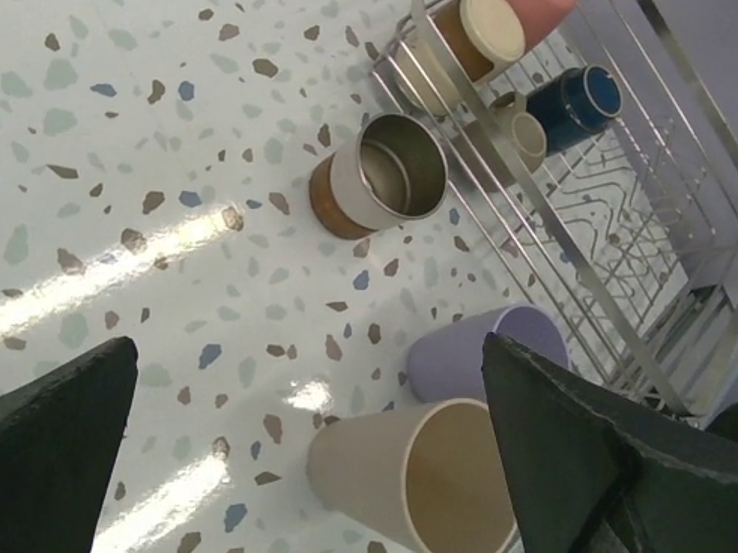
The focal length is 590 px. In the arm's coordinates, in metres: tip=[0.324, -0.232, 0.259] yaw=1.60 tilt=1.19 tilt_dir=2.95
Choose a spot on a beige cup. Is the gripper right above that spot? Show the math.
Beige cup: at (361, 474)
Where the gripper would land: (130, 388)
Gap right in the picture ~ 0.116 m
Gap up in the picture ~ -0.047 m
Picture right, in the arm's axes = (cos(yaw), sin(yaw)) = (cos(1.60), sin(1.60)) = (-0.029, 1.000)
Picture up, in the arm's axes = (-sin(yaw), cos(yaw)) = (-1.000, -0.029)
Move = gap right * picture right + gap up * picture up = 0.116 * (-0.029, 1.000) + (-0.047) * (-1.000, -0.029) = (0.044, 0.117) m
Goal = tip + move = (0.324, -0.232) + (0.044, 0.117) = (0.368, -0.115) m
Distance to move = sqrt(0.044**2 + 0.117**2) = 0.125 m
Lined up (within 0.02 m)? 0.125 >= 0.02, so no
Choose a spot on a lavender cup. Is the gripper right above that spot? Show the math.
Lavender cup: at (445, 358)
Where the gripper would land: (130, 388)
Gap right in the picture ~ 0.204 m
Gap up in the picture ~ 0.025 m
Picture right, in the arm's axes = (cos(yaw), sin(yaw)) = (cos(1.60), sin(1.60)) = (-0.029, 1.000)
Picture up, in the arm's axes = (-sin(yaw), cos(yaw)) = (-1.000, -0.029)
Move = gap right * picture right + gap up * picture up = 0.204 * (-0.029, 1.000) + 0.025 * (-1.000, -0.029) = (-0.031, 0.203) m
Goal = tip + move = (0.324, -0.232) + (-0.031, 0.203) = (0.293, -0.029) m
Distance to move = sqrt((-0.031)**2 + 0.203**2) = 0.205 m
Lined up (within 0.02 m)? 0.205 >= 0.02, so no
